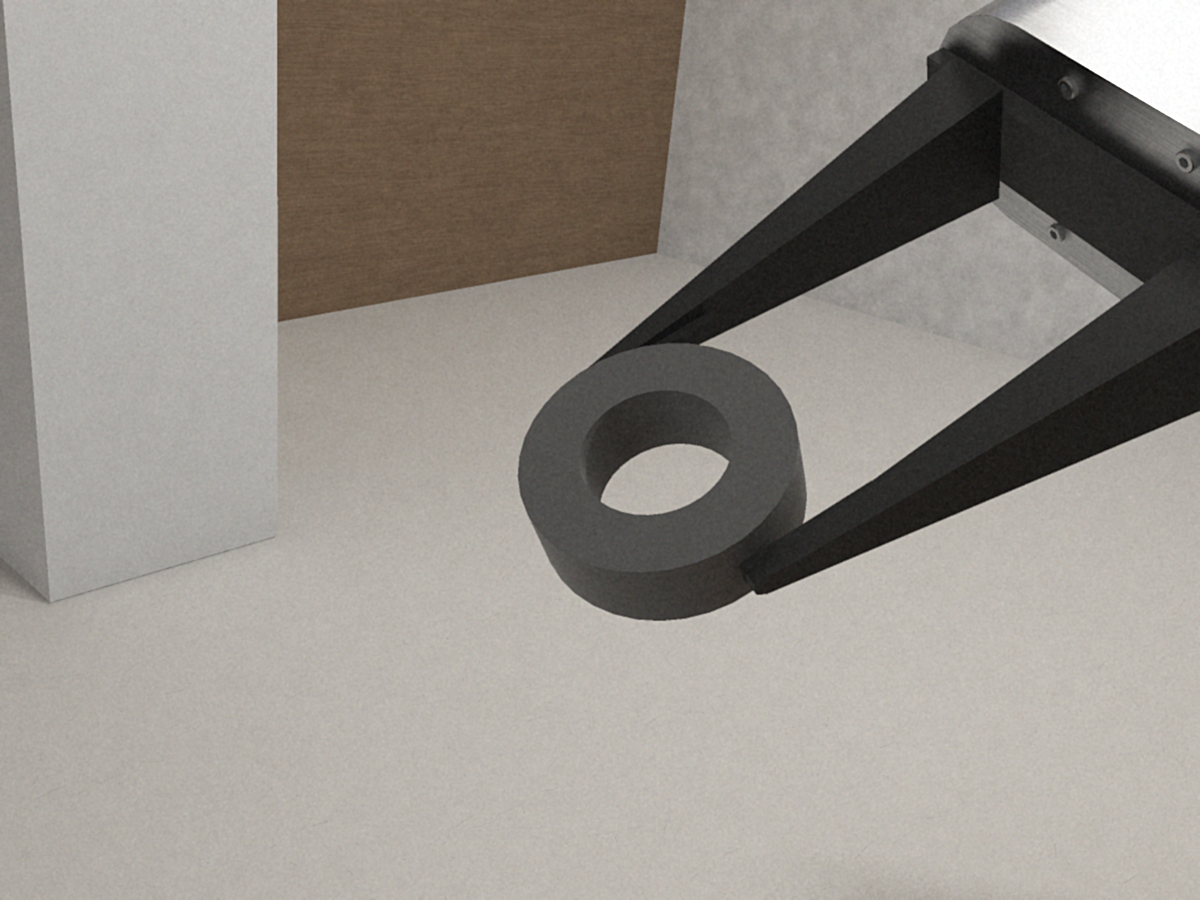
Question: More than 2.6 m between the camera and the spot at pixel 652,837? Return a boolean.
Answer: false

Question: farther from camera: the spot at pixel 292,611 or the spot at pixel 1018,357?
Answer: the spot at pixel 1018,357

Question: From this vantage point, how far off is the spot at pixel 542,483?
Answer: ~0.26 m

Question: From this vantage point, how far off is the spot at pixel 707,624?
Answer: ~1.93 m

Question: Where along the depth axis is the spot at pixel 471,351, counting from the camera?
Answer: ~3.05 m

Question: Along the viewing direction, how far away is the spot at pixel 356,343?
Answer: ~3.02 m

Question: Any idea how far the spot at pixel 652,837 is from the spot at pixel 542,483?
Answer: ~1.28 m

